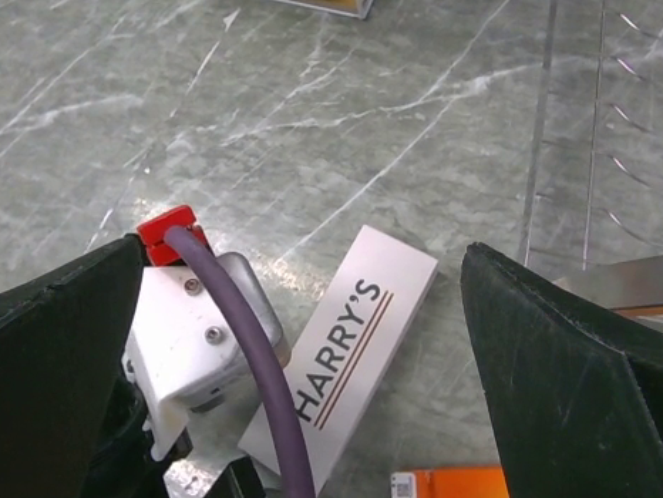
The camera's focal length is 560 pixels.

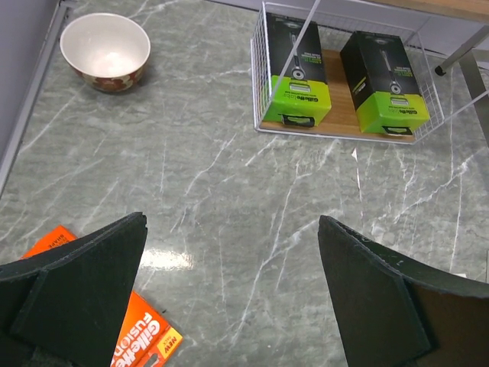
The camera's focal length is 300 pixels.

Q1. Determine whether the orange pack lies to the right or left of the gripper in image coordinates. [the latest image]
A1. left

